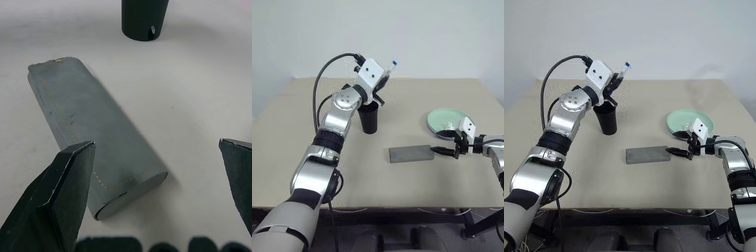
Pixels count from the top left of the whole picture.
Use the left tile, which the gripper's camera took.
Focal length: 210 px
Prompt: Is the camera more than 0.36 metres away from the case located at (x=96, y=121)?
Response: no

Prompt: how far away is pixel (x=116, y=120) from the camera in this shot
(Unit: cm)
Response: Pixel (x=116, y=120) sits about 15.5 centimetres away.

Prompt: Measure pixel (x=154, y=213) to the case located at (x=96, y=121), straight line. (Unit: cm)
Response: roughly 7.5 centimetres

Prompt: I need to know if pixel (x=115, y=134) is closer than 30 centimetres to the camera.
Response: yes

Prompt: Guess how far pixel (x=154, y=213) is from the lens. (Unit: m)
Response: It's about 0.136 metres away.

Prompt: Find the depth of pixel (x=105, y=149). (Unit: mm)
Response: 134 millimetres or so.

